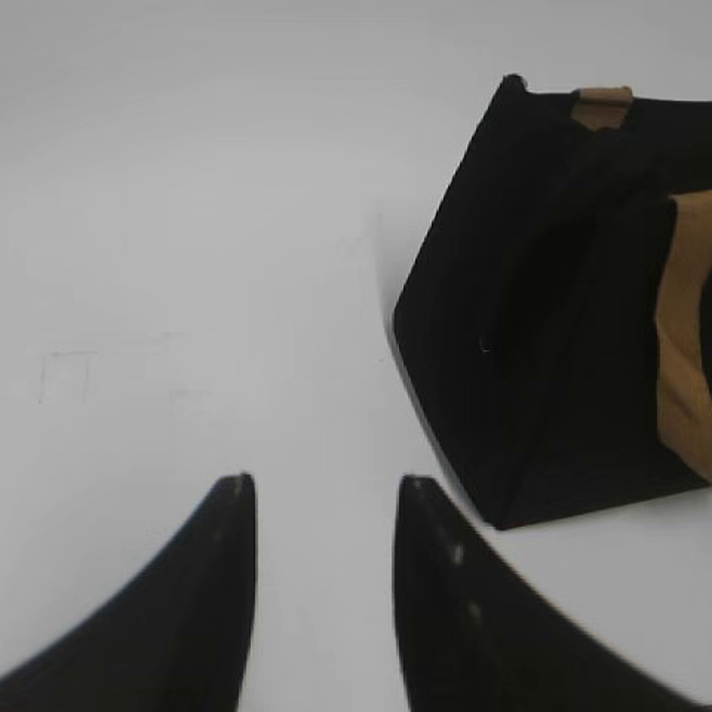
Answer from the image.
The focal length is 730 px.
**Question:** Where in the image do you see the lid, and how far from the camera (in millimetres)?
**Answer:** I don't see any lid in this image.

**Question:** Where in the image can you see the bag?
**Answer:** column 551, row 325

